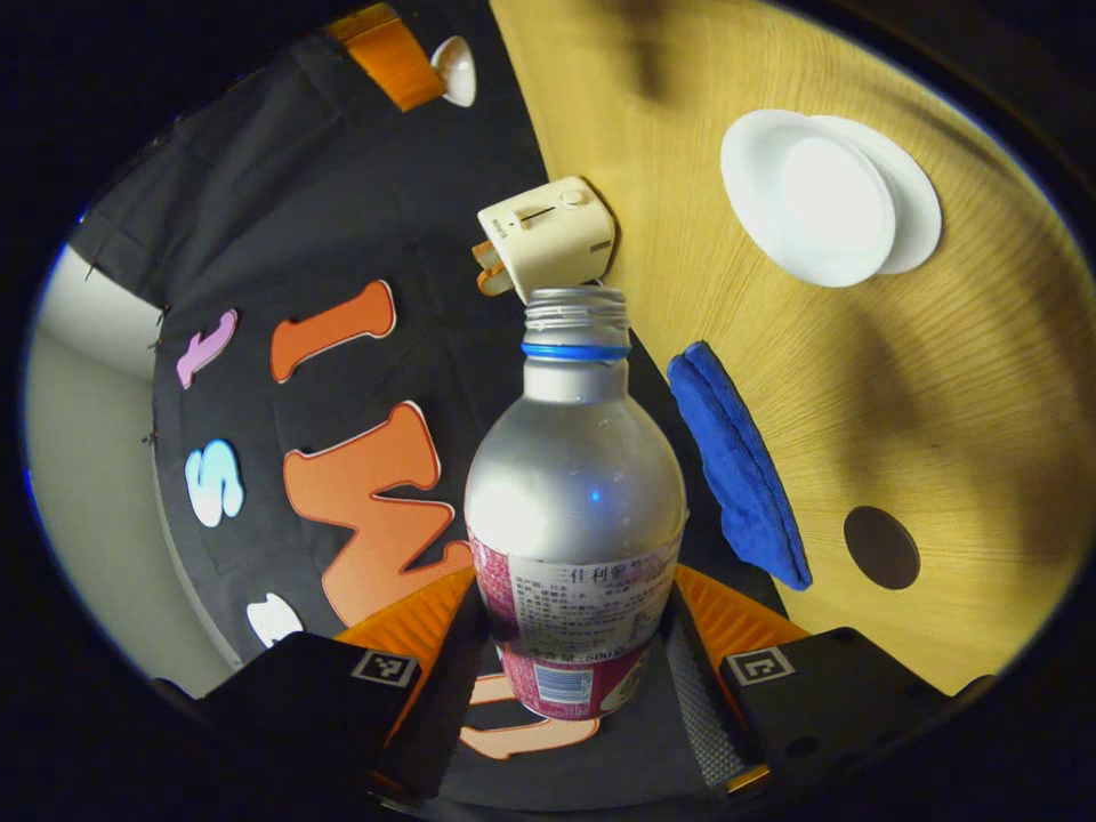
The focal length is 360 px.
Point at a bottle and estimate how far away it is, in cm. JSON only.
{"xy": [573, 486], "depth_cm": 7.8}
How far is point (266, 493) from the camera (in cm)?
45.0
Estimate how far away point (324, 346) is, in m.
0.526
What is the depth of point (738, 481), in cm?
33.7
